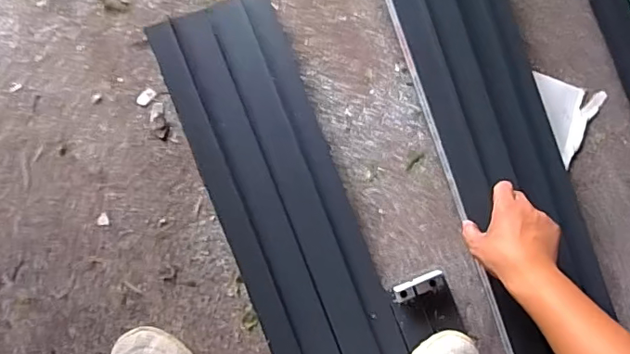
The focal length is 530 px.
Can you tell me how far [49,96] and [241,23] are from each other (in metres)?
0.268

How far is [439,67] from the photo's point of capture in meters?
0.660

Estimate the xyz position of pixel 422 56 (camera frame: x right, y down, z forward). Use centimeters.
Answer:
(14.0, -15.3, 66.8)

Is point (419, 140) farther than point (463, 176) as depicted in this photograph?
Yes

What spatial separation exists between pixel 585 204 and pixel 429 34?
329 millimetres

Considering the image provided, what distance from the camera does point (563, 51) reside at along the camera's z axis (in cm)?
73.5

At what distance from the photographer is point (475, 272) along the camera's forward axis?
27.29 inches

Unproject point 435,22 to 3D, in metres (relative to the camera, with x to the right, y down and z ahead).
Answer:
(0.156, -0.194, 0.664)

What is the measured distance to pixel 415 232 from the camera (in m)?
0.711

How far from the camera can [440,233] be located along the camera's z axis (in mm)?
708

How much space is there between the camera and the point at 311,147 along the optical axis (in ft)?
2.209

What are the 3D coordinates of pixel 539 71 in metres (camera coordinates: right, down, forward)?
(0.331, -0.155, 0.741)

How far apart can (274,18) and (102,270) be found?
0.389m

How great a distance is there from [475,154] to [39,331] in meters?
0.593

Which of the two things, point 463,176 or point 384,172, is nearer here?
point 463,176

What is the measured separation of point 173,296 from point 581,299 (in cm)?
50.3

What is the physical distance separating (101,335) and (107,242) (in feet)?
0.386

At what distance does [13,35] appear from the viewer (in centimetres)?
76.0

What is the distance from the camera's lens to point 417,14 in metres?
0.671

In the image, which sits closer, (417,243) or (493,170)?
(493,170)

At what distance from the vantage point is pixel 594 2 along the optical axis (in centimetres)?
72.9
